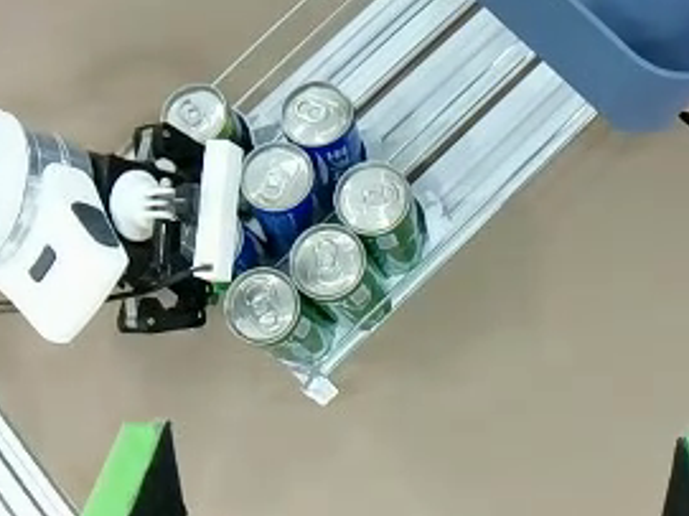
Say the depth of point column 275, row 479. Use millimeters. about 722 millimeters
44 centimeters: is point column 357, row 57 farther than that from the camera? yes
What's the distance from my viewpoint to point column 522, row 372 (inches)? about 27.8 inches
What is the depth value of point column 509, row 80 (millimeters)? about 758 millimeters
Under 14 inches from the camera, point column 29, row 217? no
